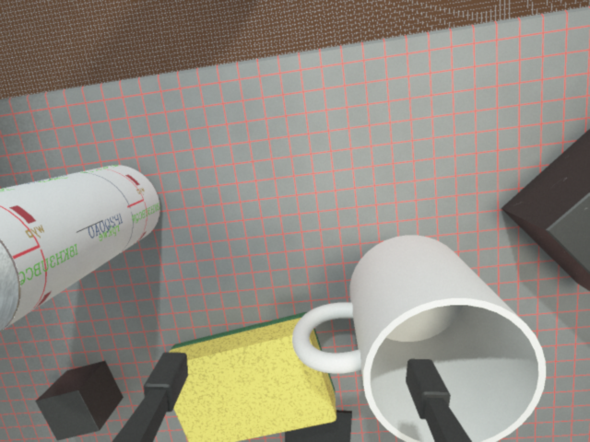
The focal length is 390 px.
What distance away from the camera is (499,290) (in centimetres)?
26.3

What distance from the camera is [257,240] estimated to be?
10.47 inches

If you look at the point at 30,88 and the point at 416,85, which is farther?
the point at 30,88

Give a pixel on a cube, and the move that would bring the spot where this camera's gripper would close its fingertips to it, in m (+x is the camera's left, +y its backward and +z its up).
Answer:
(80, 401), offset (0.149, -0.148, -0.080)

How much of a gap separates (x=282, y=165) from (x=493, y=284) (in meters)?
0.164

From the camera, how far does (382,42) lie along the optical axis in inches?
9.03

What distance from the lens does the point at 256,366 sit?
0.838ft

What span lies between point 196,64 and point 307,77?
730 millimetres

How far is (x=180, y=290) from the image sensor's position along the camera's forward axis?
280 mm

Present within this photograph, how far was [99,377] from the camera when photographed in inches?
11.34

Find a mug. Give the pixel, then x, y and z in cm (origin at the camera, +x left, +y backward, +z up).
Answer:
[451, 336], at (-10.5, -25.8, -7.7)

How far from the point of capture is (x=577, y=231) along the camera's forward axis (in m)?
0.197

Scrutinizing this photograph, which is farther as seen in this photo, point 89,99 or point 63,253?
point 89,99

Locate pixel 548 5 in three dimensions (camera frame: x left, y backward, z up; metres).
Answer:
(-0.525, -0.798, 0.447)

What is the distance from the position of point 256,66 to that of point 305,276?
142 millimetres

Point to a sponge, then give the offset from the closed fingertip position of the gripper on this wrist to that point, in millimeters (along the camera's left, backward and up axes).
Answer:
(251, 384), offset (30, -140, -64)

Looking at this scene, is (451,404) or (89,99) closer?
(451,404)

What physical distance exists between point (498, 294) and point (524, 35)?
16.3cm

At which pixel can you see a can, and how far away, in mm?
(67, 231), 168 mm

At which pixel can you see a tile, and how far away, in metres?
[324,431], 0.299 metres

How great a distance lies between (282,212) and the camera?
0.260 meters

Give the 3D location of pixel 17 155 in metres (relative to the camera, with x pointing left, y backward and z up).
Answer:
(0.188, -0.262, 0.045)
